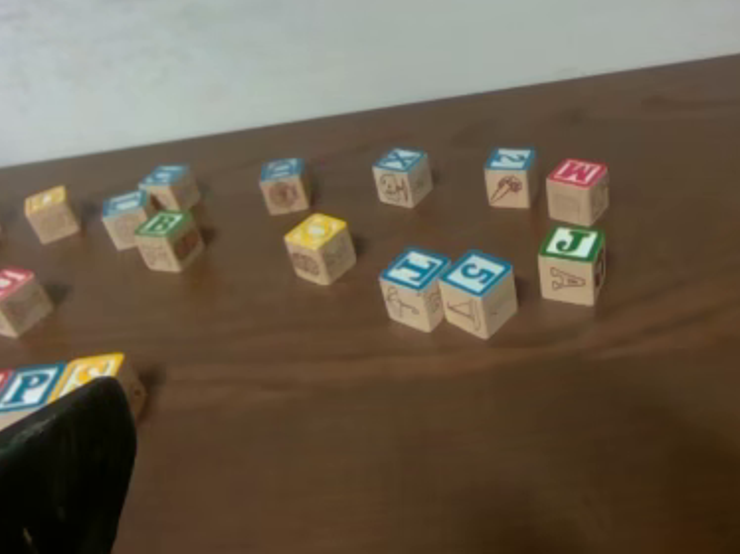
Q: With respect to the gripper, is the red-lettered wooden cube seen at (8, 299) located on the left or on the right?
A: Left.
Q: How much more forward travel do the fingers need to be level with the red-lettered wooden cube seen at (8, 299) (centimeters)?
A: ~25.7 cm.
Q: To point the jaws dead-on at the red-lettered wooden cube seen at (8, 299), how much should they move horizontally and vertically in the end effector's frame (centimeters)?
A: 27.1 cm to the left / 15.1 cm down.
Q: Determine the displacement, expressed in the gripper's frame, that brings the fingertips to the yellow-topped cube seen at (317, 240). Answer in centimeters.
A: 7.9 cm to the left / 11.6 cm down / 27.0 cm forward.
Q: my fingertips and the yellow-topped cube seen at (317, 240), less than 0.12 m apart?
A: Nope.
